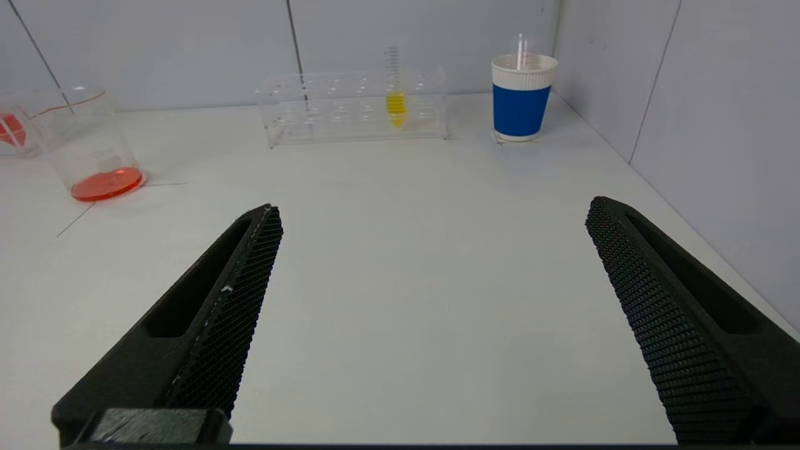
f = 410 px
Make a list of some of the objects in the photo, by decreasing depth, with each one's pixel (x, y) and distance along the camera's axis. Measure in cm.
1. clear plastic stick: [523, 44], 63.4 cm
2. blue paper cup: [520, 95], 47.2 cm
3. clear plastic cup: [78, 128], 40.1 cm

